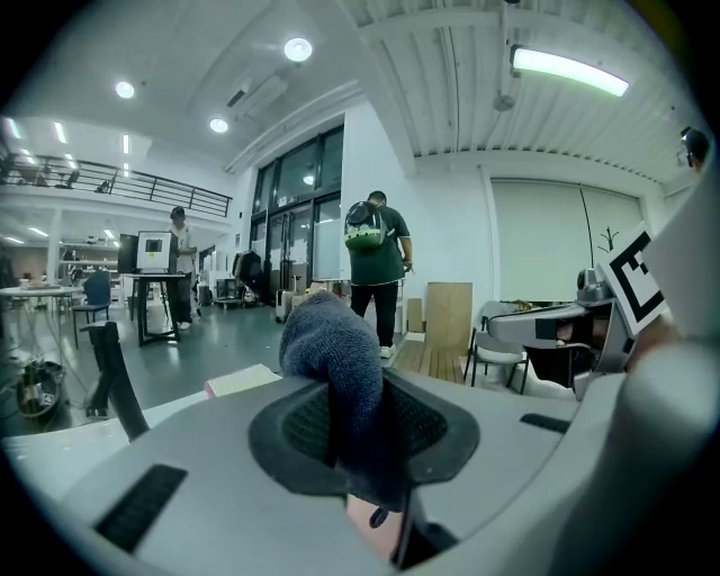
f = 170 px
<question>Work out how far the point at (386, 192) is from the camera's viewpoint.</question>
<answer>261.7 cm</answer>
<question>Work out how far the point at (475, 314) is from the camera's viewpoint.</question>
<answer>206.5 cm</answer>
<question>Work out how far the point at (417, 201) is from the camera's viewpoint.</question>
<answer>240.5 cm</answer>
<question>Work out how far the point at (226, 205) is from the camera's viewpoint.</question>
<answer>474.0 cm</answer>
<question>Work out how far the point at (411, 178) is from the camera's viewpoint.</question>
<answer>243.0 cm</answer>
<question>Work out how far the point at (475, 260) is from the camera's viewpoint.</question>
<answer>208.1 cm</answer>
